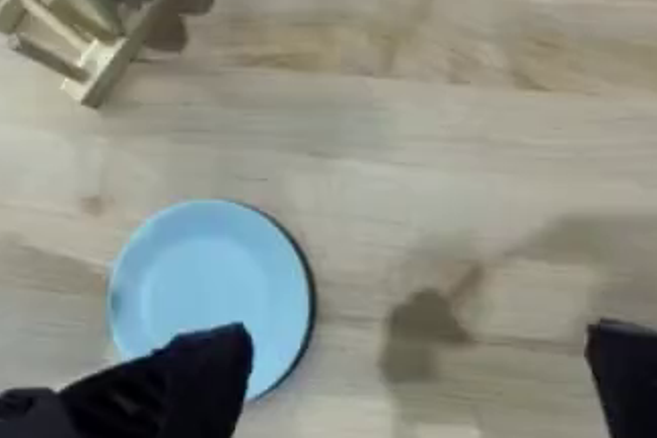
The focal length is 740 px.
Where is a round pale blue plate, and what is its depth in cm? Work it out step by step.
Pixel: (209, 270)
Endpoints: (119, 259), (313, 324)
Size in the image = √((313 − 119)² + (324 − 259)²) = 205 px
Real size ≈ 11.6 cm
Depth = focal length × real size ÷ size in the image = 740 × 11.6 ÷ 205 = 41.9 cm
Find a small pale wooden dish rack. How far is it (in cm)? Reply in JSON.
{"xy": [15, 19], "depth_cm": 42.0}
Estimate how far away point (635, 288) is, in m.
0.39
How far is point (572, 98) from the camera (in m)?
0.39
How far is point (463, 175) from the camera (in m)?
0.40
